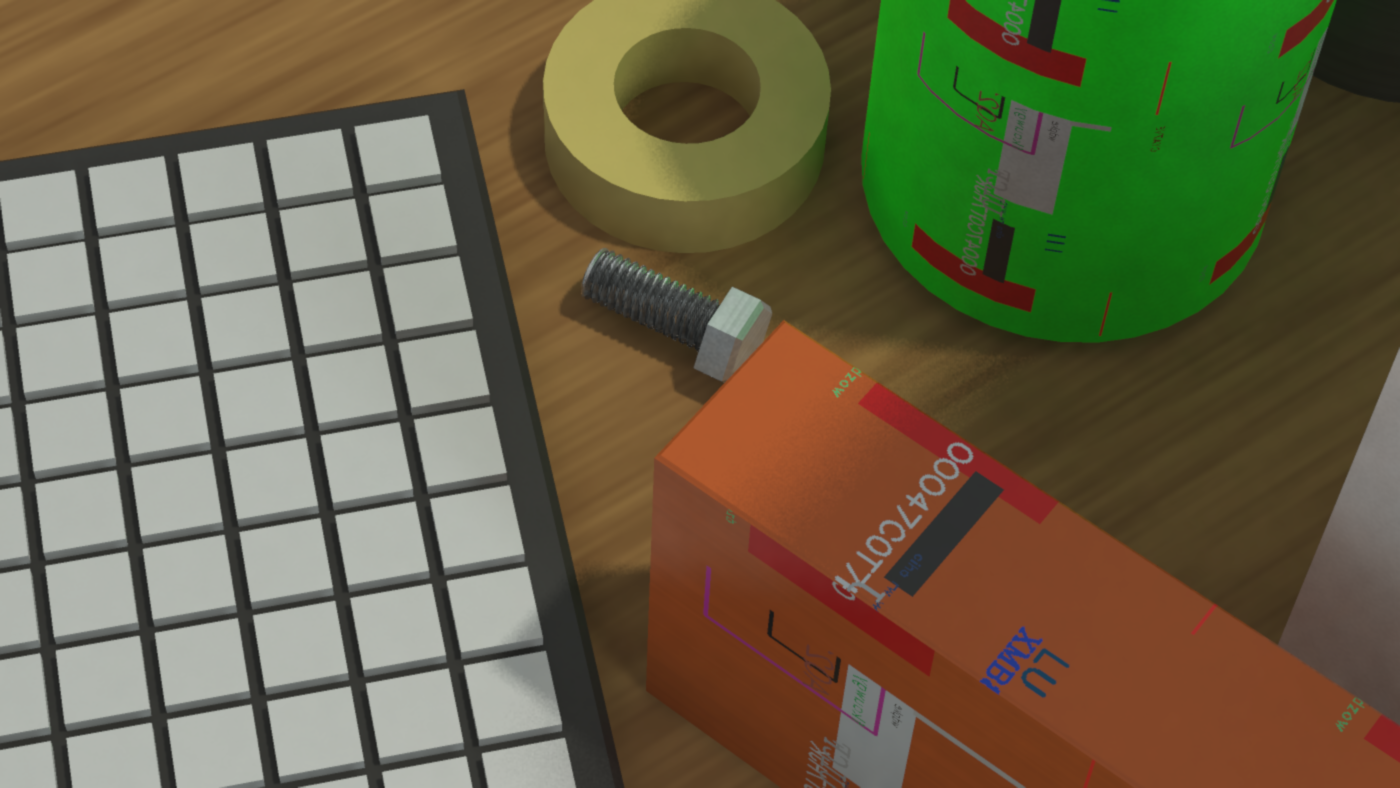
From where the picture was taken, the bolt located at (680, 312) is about 632 mm away.
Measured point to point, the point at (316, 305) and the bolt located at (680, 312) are 76 mm apart.
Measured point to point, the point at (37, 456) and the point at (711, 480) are 158 mm apart.
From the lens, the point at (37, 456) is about 603 mm away.
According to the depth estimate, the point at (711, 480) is 520 mm from the camera.
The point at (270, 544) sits 594 mm from the camera.
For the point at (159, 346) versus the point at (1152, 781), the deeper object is the point at (159, 346).
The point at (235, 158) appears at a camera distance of 645 mm.
